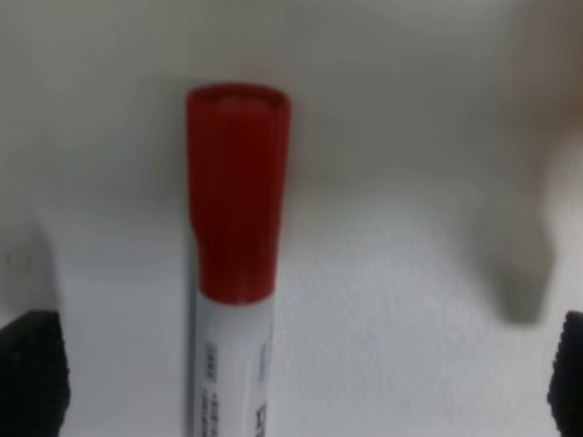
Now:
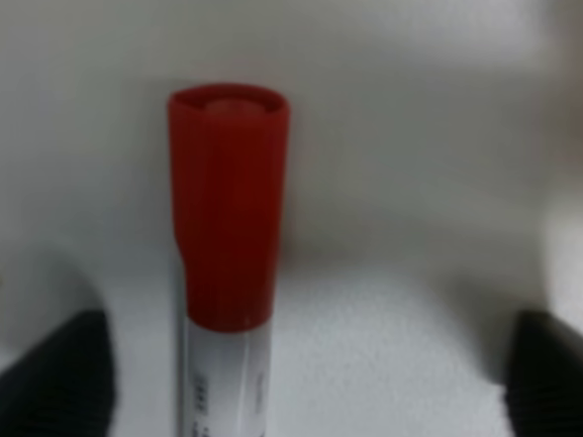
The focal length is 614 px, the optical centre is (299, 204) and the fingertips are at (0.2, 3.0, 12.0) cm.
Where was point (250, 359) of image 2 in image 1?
[254, 330]
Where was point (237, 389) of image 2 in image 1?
[243, 357]
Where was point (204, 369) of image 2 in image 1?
[214, 339]
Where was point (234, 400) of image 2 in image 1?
[240, 368]
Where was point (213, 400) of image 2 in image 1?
[222, 367]
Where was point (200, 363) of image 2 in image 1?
[211, 334]
